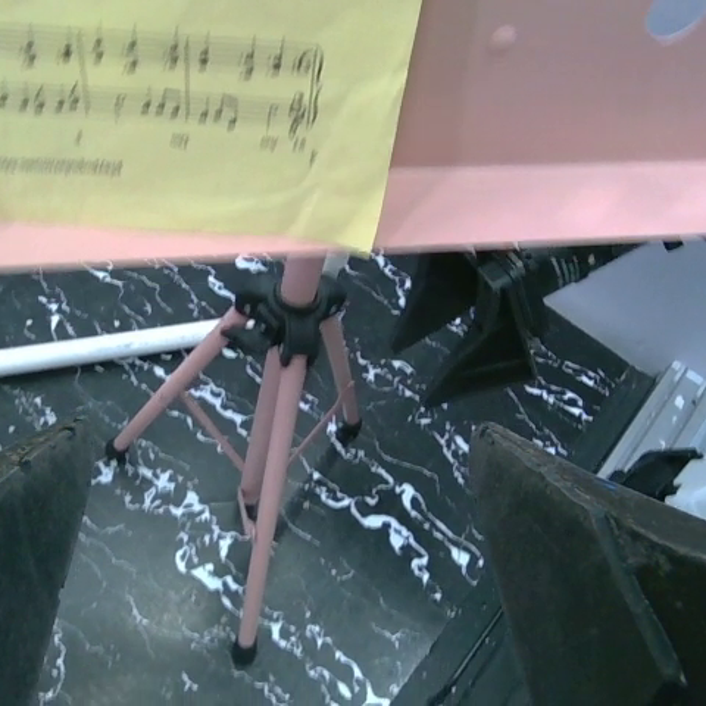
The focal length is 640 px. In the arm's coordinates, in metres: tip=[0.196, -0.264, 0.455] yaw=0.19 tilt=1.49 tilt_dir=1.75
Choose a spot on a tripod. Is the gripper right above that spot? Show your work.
Tripod: pixel (280, 397)
Spot straight below the gripper: (198, 695)
Gap right in the image ≈ 0.026 m
Gap up in the image ≈ 0.118 m
Image right, in the arm's axes = (cos(yaw), sin(yaw)) = (cos(0.19), sin(0.19)) = (0.982, 0.189)
Image up, in the arm's axes = (-sin(yaw), cos(yaw)) = (-0.189, 0.982)
Move = gap right × image right + gap up × image up = 0.026 × (0.982, 0.189) + 0.118 × (-0.189, 0.982) = (0.003, 0.121) m
Target = tip + move = (0.196, -0.264) + (0.003, 0.121) = (0.199, -0.143) m
Length of the move = √(0.003² + 0.121²) = 0.121 m
Lined up (within 0.02 m)? 0.121 ≥ 0.02, so no
